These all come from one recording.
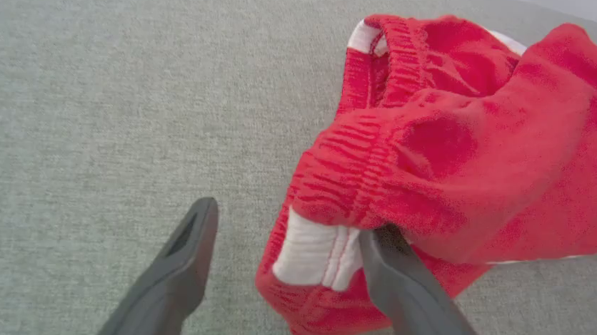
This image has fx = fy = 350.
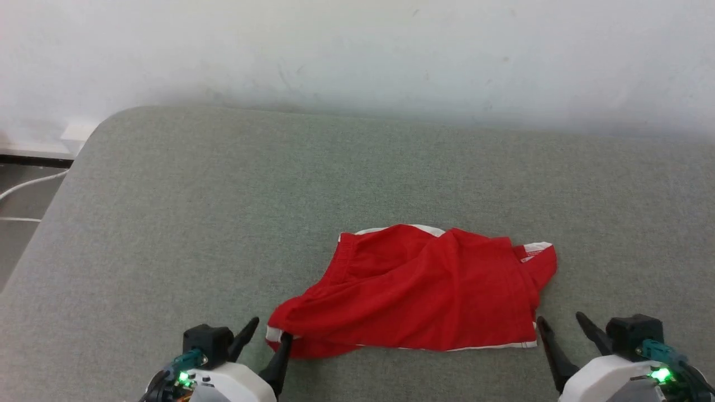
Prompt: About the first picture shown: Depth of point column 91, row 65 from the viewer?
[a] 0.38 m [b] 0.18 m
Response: [b]

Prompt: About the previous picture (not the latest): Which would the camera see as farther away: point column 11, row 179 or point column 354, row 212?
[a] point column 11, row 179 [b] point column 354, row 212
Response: [a]

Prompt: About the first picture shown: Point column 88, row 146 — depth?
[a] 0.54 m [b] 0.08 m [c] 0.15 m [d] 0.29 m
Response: [c]

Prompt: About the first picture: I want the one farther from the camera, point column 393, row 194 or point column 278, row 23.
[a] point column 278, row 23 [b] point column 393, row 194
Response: [a]

